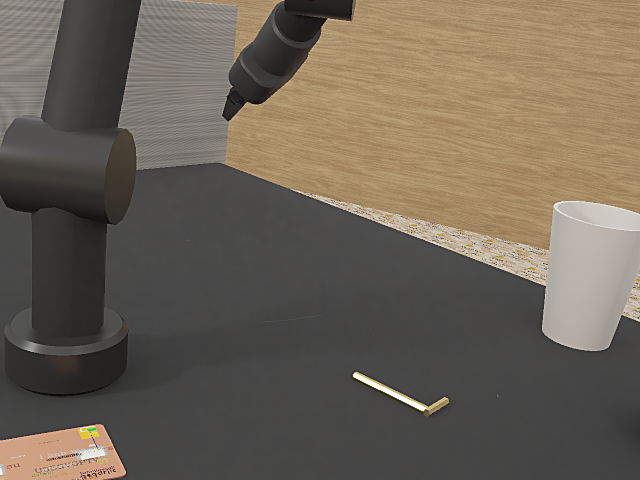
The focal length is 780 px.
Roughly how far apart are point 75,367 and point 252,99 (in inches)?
19.00

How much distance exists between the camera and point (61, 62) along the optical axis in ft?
1.563

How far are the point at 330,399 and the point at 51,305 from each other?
19.3cm

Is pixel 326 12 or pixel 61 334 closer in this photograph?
pixel 61 334

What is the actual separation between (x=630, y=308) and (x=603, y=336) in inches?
111.05

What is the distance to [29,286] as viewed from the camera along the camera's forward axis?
2.144 feet

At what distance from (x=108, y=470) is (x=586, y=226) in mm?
405

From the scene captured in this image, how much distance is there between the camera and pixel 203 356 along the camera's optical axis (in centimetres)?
57.2

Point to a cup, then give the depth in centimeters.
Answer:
[589, 272], 63.5 centimeters

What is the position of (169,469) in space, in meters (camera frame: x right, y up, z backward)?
(-0.084, -0.128, -0.439)

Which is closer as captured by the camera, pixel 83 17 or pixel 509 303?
pixel 83 17

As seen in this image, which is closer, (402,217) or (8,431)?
(8,431)

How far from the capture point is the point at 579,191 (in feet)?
12.439

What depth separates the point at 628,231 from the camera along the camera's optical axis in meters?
0.616

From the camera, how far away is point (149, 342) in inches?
22.94

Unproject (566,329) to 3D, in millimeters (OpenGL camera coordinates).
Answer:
(208, -75, -661)

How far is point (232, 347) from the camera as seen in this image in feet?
1.938

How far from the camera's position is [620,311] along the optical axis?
656 millimetres
